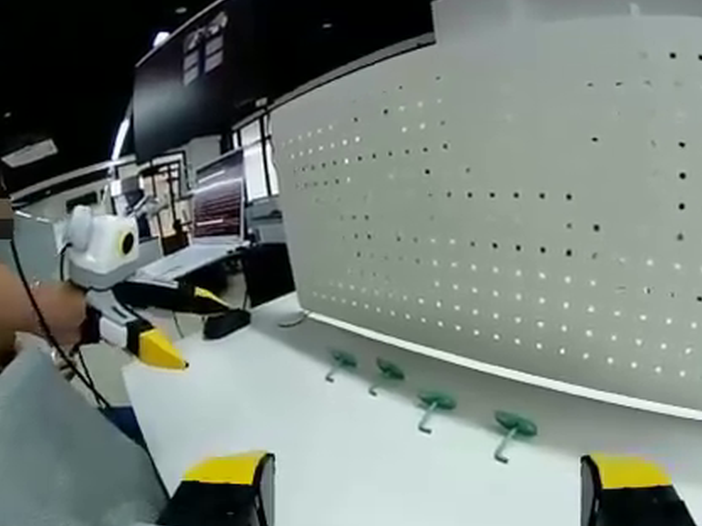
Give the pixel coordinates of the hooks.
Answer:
(436,405)

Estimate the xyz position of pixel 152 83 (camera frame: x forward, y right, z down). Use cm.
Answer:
(86.4, -62.7, -54.3)

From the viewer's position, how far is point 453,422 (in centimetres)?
31.2

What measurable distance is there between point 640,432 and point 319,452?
1.002 ft

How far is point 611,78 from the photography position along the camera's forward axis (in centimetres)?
20.6

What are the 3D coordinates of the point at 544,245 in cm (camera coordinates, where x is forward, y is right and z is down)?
(29.6, 17.7, -1.9)

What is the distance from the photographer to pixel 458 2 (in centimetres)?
239.3

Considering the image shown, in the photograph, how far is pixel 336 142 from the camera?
0.471 m

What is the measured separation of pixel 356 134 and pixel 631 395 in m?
0.440

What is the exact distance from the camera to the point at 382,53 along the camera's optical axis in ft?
11.710

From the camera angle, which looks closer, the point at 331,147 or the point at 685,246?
the point at 685,246

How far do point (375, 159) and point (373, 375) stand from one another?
265 millimetres

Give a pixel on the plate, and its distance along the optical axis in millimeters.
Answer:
(571,198), 268 millimeters

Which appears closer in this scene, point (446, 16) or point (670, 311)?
point (670, 311)

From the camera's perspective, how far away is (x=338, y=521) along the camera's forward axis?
221 mm

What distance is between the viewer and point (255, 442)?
33.1 centimetres

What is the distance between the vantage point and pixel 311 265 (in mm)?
594

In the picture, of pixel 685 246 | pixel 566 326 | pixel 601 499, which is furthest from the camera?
pixel 566 326

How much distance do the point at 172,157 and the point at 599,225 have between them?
18.652 ft
